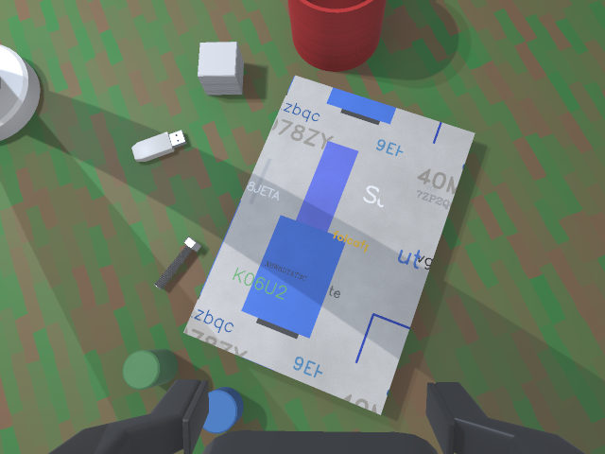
In camera coordinates, the book at (333, 241) has a depth of 36 cm.
In camera coordinates, pixel (383, 340) has a depth of 34 cm.
In camera coordinates, the cylinder at (223, 410) has a depth of 33 cm.
In camera coordinates, the plug at (158, 146) has a depth of 40 cm.
In camera coordinates, the cube at (220, 68) has a depth of 39 cm.
In camera coordinates, the bolt at (178, 262) has a depth of 38 cm.
Along the camera's viewing axis, pixel (428, 228) is 36 cm out.
